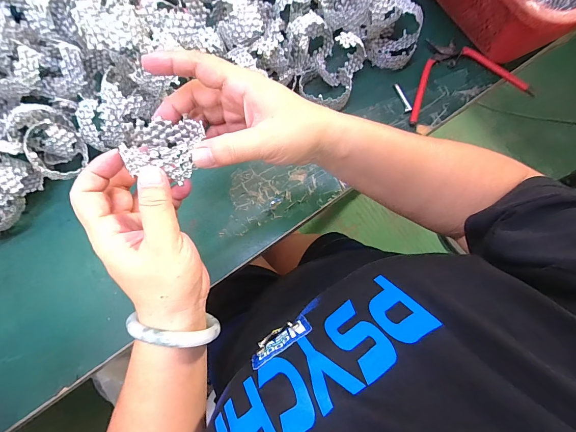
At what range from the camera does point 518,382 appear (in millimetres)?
149

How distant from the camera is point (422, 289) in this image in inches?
8.37

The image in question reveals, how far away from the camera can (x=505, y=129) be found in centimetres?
119.3

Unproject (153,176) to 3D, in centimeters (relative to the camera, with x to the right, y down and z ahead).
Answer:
(-9.0, -2.6, 20.5)

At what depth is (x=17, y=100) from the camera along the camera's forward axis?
0.339 m

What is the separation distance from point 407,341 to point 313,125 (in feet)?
0.514

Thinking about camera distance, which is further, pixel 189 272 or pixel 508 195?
pixel 508 195

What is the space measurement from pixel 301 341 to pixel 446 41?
42.1 centimetres

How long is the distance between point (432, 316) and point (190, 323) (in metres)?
0.164

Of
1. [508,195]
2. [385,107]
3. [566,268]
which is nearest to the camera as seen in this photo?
[566,268]

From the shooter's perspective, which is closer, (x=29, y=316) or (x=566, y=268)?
(x=566, y=268)

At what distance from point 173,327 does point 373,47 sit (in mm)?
387

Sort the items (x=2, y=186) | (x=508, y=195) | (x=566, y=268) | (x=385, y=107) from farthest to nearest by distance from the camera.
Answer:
(x=385, y=107) > (x=2, y=186) > (x=508, y=195) > (x=566, y=268)

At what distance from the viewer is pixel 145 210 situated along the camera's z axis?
0.201 metres

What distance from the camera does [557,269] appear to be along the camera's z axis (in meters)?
0.182

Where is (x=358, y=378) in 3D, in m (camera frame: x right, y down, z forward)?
(0.044, 0.101, 0.190)

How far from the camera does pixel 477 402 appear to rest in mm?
153

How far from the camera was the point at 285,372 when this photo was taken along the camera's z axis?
0.211 metres

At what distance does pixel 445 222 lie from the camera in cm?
29.6

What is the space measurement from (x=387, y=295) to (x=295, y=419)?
0.100 meters

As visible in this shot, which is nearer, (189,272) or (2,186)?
(189,272)

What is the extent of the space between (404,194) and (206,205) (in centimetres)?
21.8

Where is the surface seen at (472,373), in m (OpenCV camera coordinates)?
(0.097, 0.083, 0.162)
